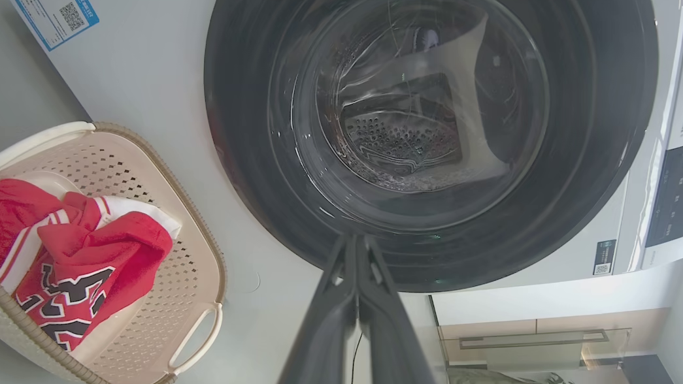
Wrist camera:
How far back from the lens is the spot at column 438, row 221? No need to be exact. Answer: 45 cm.
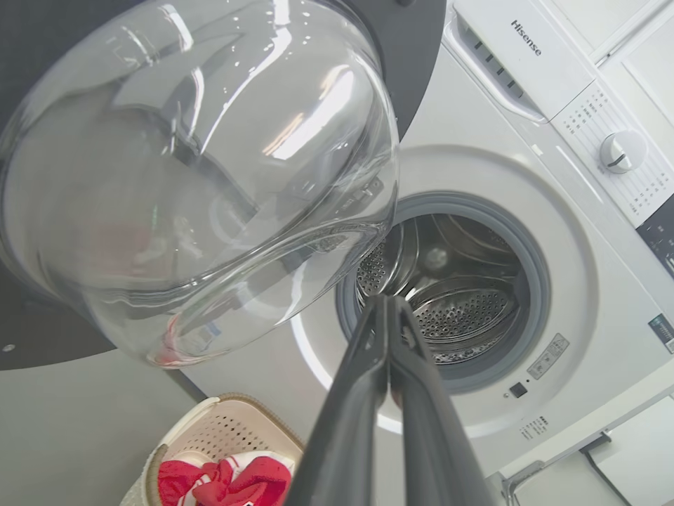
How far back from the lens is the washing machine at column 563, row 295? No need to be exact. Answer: 46 cm.
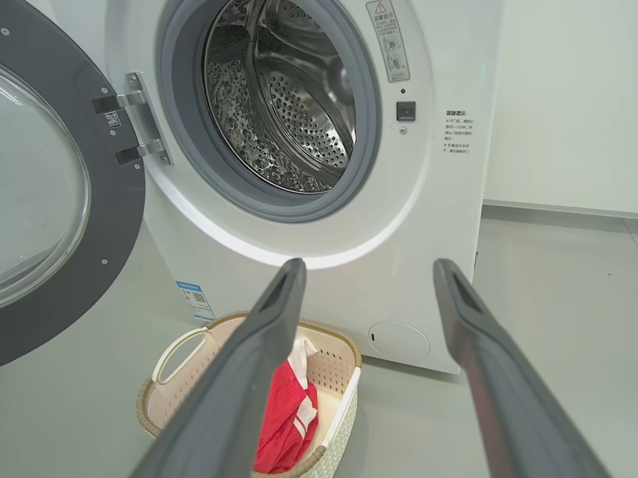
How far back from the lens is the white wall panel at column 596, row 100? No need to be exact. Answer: 74 cm.
